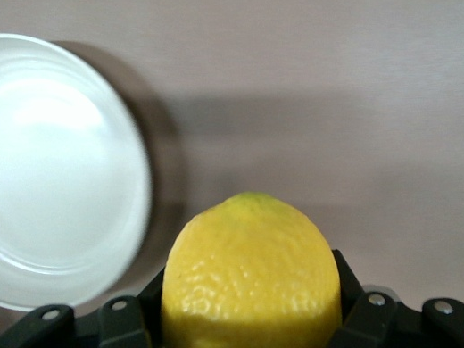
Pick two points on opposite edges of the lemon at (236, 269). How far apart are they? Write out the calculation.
Real size ≈ 6.2 cm
Opposite edges: (165, 269), (336, 269)
Size in pixels = 336 − 165 = 171 px
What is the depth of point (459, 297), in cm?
23.1
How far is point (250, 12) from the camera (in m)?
0.23
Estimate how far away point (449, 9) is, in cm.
20.8
